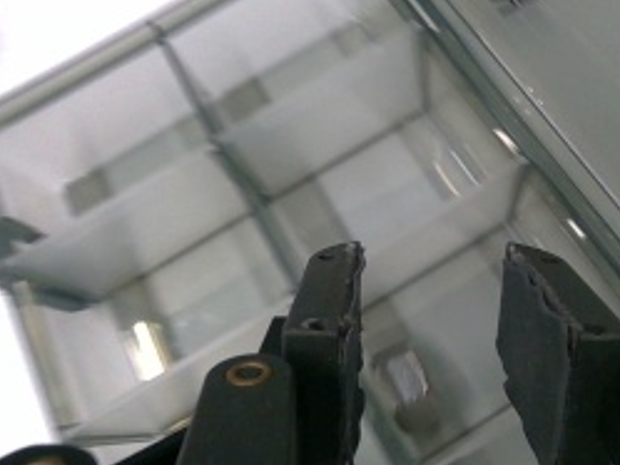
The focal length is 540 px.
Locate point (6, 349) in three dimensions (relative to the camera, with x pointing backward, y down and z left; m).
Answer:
(-0.190, 0.039, 0.099)

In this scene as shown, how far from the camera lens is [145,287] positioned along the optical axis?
7.26 inches

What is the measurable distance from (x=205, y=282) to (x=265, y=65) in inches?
3.19

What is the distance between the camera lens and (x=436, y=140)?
0.18 m

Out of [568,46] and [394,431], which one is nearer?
[394,431]

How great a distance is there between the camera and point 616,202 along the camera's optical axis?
0.16m

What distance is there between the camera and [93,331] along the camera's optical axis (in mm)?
184

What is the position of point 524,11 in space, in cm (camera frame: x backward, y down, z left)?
(-18.4, -7.8, -7.5)

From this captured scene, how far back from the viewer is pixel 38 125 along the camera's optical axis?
0.18 m

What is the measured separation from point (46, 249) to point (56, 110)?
49mm

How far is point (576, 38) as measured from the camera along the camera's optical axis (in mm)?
177

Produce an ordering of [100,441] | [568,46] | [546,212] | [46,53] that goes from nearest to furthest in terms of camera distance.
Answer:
[100,441] → [546,212] → [568,46] → [46,53]

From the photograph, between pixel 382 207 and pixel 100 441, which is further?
pixel 382 207

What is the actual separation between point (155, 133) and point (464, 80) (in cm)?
11.2

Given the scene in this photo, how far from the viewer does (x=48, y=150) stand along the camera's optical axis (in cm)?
18.7

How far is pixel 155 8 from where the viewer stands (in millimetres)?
226

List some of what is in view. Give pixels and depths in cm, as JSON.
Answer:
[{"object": "small metal nut", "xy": [402, 384], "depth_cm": 15.4}]

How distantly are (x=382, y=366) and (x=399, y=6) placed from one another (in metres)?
0.10
